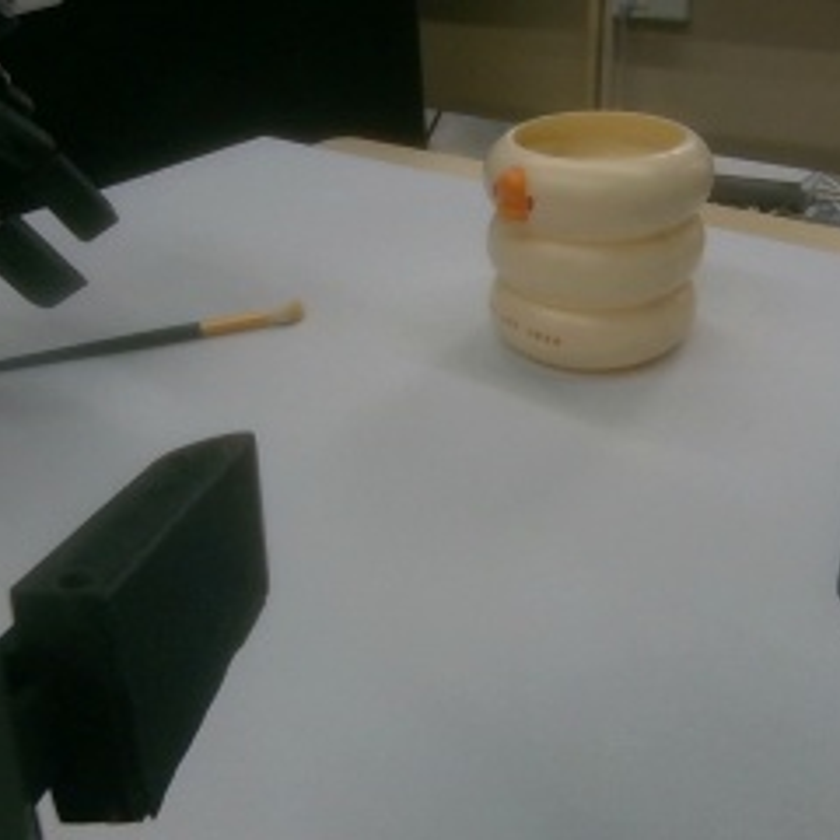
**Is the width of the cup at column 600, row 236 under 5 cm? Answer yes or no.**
No

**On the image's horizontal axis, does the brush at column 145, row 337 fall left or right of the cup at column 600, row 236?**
Left

